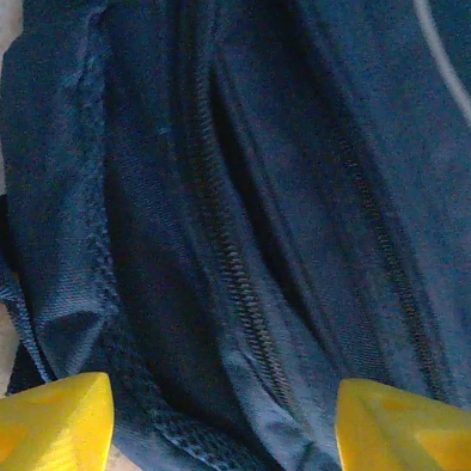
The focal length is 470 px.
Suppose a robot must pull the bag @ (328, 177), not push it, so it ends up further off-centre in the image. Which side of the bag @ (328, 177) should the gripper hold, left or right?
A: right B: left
A: right
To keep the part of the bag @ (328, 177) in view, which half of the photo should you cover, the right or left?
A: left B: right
A: left
